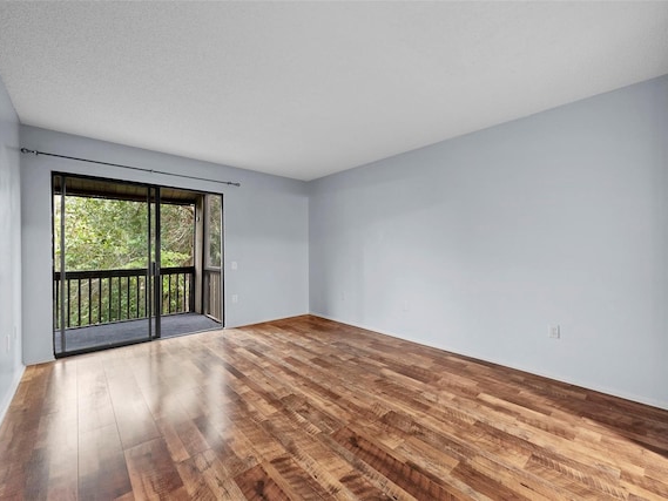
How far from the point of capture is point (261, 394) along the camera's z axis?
2.48 m

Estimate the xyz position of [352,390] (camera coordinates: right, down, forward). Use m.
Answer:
(0.16, 1.14, 2.52)

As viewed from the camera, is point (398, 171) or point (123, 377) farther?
point (398, 171)

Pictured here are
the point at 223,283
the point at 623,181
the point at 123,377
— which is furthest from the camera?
the point at 223,283

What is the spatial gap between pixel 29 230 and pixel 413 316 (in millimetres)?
4185

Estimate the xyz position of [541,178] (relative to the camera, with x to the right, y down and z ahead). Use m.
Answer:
(1.87, -0.64, 2.69)

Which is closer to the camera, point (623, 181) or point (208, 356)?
point (623, 181)

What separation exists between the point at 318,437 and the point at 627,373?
2.35 meters

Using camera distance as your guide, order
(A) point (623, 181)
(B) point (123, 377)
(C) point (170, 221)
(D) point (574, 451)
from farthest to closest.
(C) point (170, 221) > (B) point (123, 377) > (A) point (623, 181) > (D) point (574, 451)

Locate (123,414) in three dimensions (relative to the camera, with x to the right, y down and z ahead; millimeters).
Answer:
(-1462, 1149, 2241)

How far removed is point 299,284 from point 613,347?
4177 millimetres

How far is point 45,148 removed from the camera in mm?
3322

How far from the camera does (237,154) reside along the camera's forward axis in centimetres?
408

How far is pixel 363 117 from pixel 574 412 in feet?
9.53

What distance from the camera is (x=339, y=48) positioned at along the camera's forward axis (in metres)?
1.93

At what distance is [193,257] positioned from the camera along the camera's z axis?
604cm

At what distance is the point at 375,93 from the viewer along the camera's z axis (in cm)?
247

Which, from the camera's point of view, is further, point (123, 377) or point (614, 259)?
point (123, 377)

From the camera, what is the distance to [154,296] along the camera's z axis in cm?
412

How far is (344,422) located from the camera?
6.69 feet

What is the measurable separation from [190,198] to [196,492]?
207 inches

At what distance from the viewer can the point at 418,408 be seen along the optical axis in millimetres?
2199

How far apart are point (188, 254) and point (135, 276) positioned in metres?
1.05
